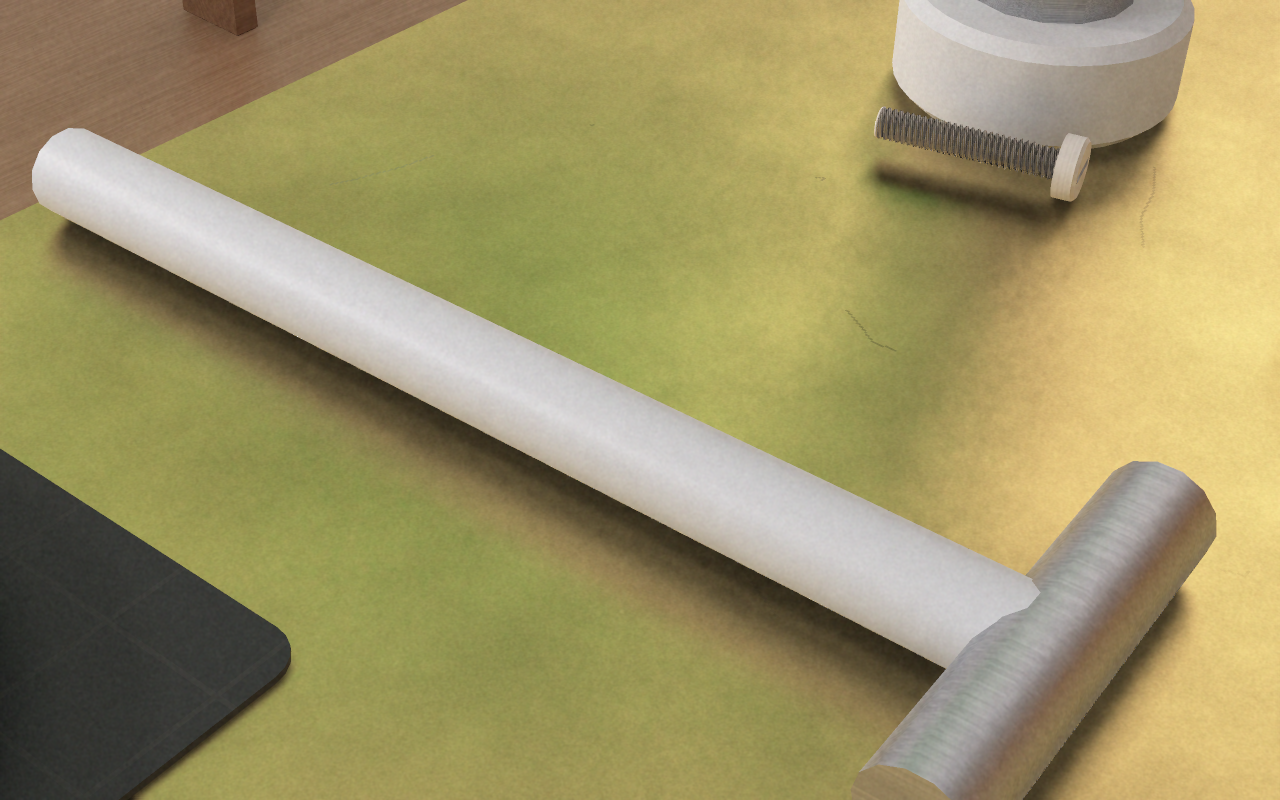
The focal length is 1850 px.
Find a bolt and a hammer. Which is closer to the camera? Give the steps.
Bolt: pixel (992, 149), depth: about 54.1 cm
Hammer: pixel (708, 482), depth: about 40.5 cm
Depths: 40.5 < 54.1
Closer: hammer
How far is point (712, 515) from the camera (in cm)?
40.5
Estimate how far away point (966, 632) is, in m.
0.376
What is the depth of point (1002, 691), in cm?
35.3
